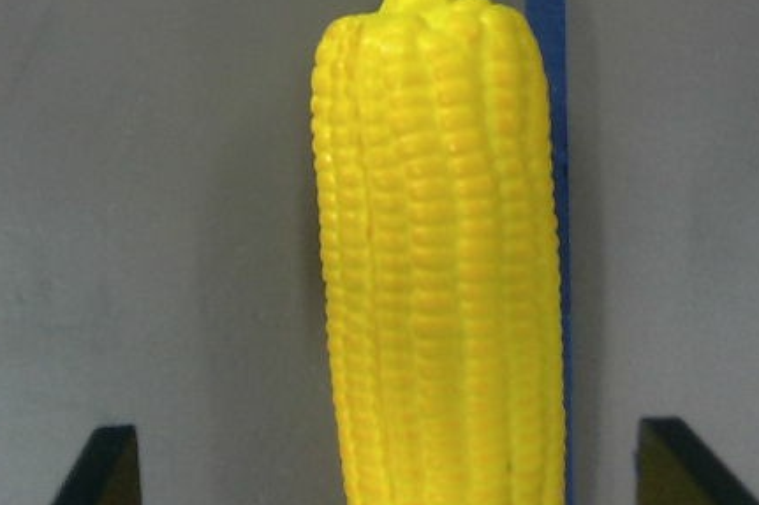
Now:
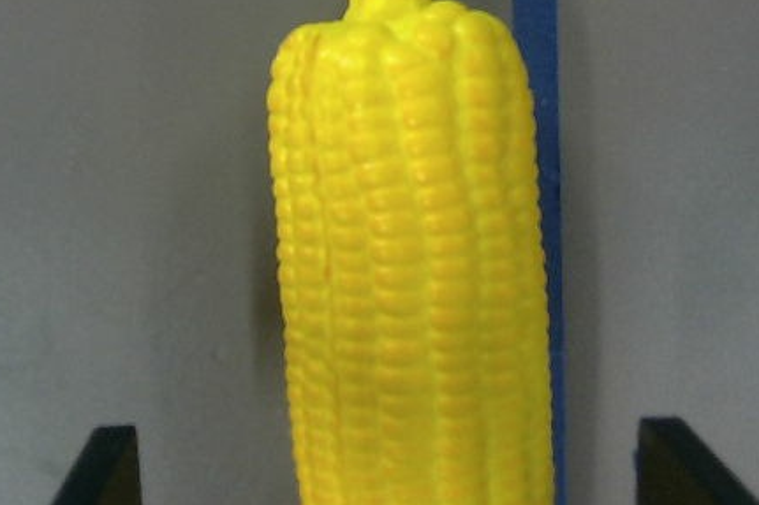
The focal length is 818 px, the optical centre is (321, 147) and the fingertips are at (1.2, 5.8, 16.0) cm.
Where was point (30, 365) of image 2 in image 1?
[89, 325]
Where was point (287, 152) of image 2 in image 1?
[331, 128]
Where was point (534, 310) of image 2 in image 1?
[549, 268]
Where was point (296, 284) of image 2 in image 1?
[339, 245]
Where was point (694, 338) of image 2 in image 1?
[691, 303]
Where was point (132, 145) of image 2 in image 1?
[184, 125]
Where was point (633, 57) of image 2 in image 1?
[634, 47]
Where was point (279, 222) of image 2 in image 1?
[320, 192]
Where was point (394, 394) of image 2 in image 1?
[428, 339]
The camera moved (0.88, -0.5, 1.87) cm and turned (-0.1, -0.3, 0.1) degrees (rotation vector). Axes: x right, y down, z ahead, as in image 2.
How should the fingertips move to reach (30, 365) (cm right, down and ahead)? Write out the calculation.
In image 1: (89, 325)
Lens distortion: small
Corrected for the turn = (89, 325) rotated by (0.1, 0.3, -0.1) degrees = (94, 324)
Parallax in x = 94 − 30 = 64 px
Pixels from centre = 94 − 321 = -227 px
Depth = (focal length × move right − pixels from centre × move ahead) ÷ parallax = (818 × 0.88 − (-227) × 1.87) ÷ 64 = (719.84 − (-424.49)) ÷ 64 = 1144.33 ÷ 64 = 17.9 cm
Right of the camera = (x − centre x) × depth ÷ focal length = (30 − 321) × 17.9 ÷ 818 = -6.4 cm
Down from the camera = (y − centre y) × depth ÷ focal length = (365 − 147) × 17.9 ÷ 818 = 4.8 cm
From the fingertips = (right, down, depth) − fingertips = (-6.4, 4.8, 17.9) − (1.2, 5.8, 16.0) = (-7.6, -1.0, 1.9) cm
Is that point where the fingertips would close? no
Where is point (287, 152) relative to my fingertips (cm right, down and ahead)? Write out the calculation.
In image 1: (331, 128)
Lens distortion: small
Corrected for the turn = (331, 128) rotated by (0.1, 0.3, -0.1) degrees = (335, 127)
Parallax in x = 335 − 287 = 48 px
Pixels from centre = 335 − 321 = 14 px
Depth = (focal length × move right − pixels from centre × move ahead) ÷ parallax = (818 × 0.88 − 14 × 1.87) ÷ 48 = (719.84 − 26.18) ÷ 48 = 693.66 ÷ 48 = 14.5 cm
Right of the camera = (x − centre x) × depth ÷ focal length = (287 − 321) × 14.5 ÷ 818 = -0.6 cm
Down from the camera = (y − centre y) × depth ÷ focal length = (152 − 147) × 14.5 ÷ 818 = 0.1 cm
From the fingertips = (right, down, depth) − fingertips = (-0.6, 0.1, 14.5) − (1.2, 5.8, 16.0) = (-1.8, -5.7, -1.5) cm
Is that point where the fingertips would close? no
